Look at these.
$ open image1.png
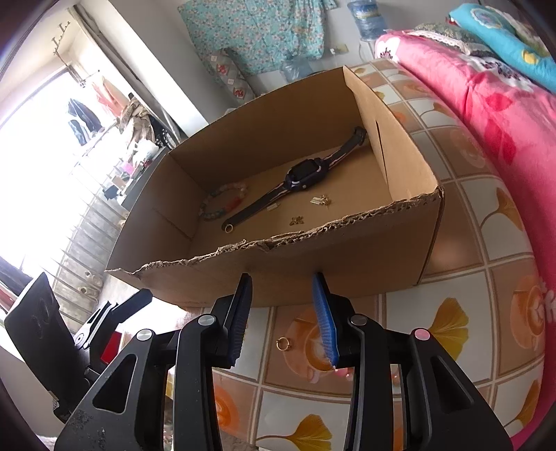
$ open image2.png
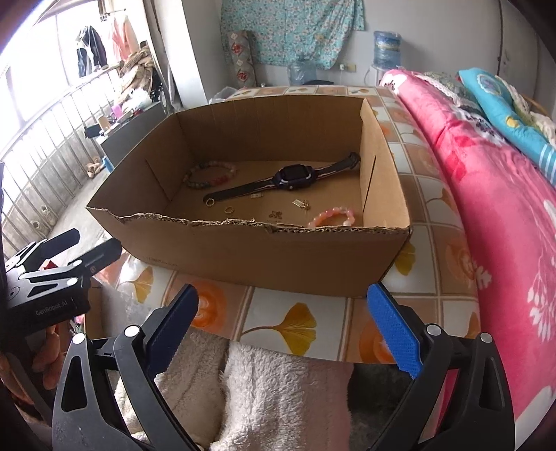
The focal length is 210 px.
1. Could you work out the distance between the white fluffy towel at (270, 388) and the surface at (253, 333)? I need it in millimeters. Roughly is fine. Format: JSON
{"value_mm": 55}
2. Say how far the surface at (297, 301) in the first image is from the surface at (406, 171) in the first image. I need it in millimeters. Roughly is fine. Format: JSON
{"value_mm": 128}
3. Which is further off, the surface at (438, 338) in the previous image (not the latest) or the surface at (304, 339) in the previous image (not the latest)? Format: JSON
{"value": "surface at (304, 339) in the previous image (not the latest)"}
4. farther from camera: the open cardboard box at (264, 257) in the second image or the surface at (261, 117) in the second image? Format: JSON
{"value": "surface at (261, 117) in the second image"}
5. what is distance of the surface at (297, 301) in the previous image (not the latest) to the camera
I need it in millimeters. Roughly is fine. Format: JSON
{"value_mm": 168}
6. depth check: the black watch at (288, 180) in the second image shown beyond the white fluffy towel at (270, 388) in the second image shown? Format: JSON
{"value": true}
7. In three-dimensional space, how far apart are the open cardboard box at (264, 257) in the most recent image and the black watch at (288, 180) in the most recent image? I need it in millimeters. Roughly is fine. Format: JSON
{"value_mm": 147}
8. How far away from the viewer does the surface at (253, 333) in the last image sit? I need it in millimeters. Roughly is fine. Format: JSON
{"value_mm": 168}
